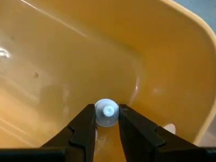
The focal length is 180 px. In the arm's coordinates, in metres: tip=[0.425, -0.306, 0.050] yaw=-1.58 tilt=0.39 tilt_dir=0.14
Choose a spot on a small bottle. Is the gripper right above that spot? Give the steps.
Small bottle: at (106, 113)
Spot straight below the gripper: (108, 110)
Gap right in the image: about -0.001 m
Gap up in the image: about 0.000 m
Image right, in the arm's axes = (cos(yaw), sin(yaw)) = (cos(-1.58), sin(-1.58)) = (-0.009, -1.000)
Image up, in the arm's axes = (-sin(yaw), cos(yaw)) = (1.000, -0.009)
Move = gap right * image right + gap up * image up = -0.001 * (-0.009, -1.000) + 0.000 * (1.000, -0.009) = (0.000, 0.001) m
Goal = tip + move = (0.425, -0.306) + (0.000, 0.001) = (0.425, -0.305) m
Length of the move = sqrt(0.000^2 + 0.001^2) = 0.001 m
Lined up (within 0.02 m)? 0.001 < 0.02, so yes
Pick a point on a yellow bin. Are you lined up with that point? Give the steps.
Yellow bin: at (175, 53)
Spot straight below the gripper: (108, 110)
Gap right in the image: about 0.043 m
Gap up in the image: about 0.036 m
Image right, in the arm's axes = (cos(yaw), sin(yaw)) = (cos(-1.58), sin(-1.58)) = (-0.009, -1.000)
Image up, in the arm's axes = (-sin(yaw), cos(yaw)) = (1.000, -0.009)
Move = gap right * image right + gap up * image up = 0.043 * (-0.009, -1.000) + 0.036 * (1.000, -0.009) = (0.036, -0.043) m
Goal = tip + move = (0.425, -0.306) + (0.036, -0.043) = (0.461, -0.349) m
Length of the move = sqrt(0.036^2 + (-0.043)^2) = 0.056 m
Lined up (within 0.02 m)? 0.056 >= 0.02, so no
